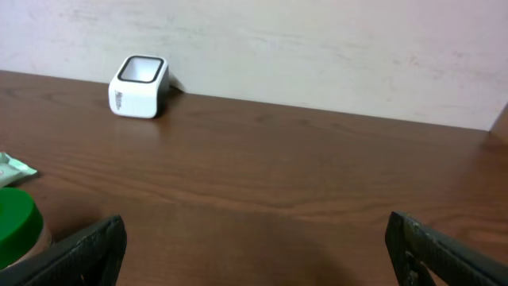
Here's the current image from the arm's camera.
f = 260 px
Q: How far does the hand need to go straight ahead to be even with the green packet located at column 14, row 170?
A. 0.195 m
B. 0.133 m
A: A
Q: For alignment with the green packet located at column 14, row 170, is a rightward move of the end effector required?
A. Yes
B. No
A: B
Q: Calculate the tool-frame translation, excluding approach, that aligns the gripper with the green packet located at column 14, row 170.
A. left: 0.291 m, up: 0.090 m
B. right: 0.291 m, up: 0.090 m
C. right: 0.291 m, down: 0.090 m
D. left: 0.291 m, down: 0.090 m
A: D
